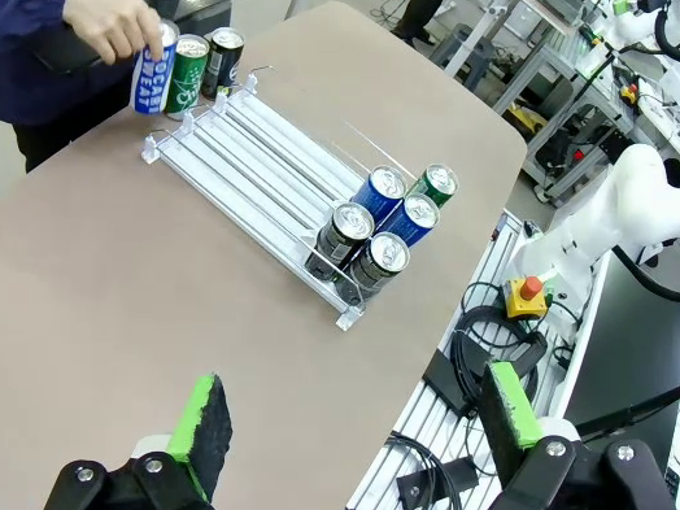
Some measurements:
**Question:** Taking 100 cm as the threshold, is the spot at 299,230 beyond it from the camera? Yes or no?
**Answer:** No.

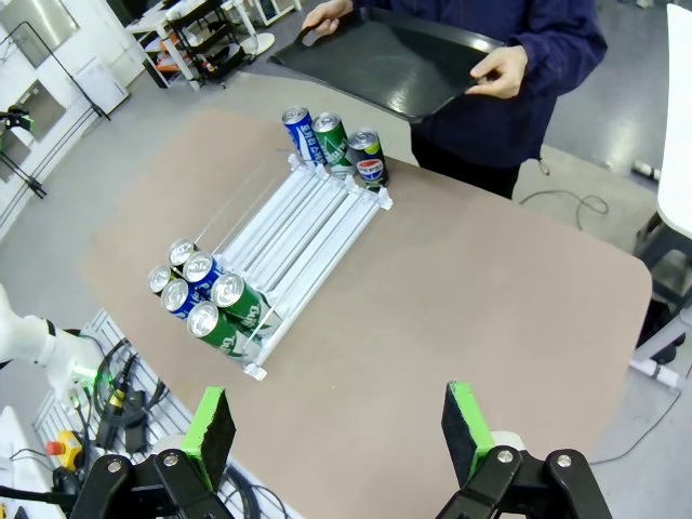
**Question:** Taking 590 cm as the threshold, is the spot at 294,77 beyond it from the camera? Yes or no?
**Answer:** No.

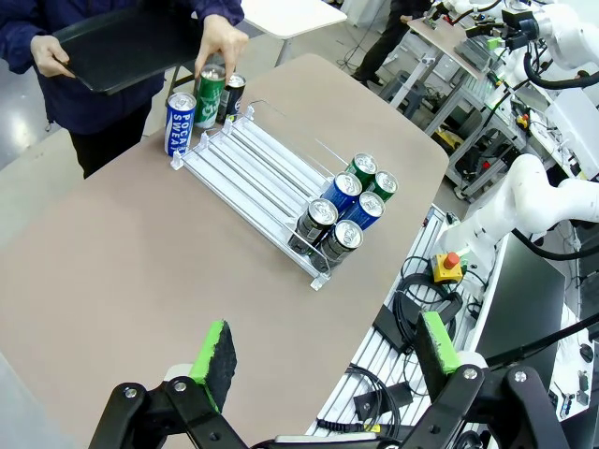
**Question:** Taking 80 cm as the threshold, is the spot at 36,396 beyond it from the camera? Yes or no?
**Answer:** No.

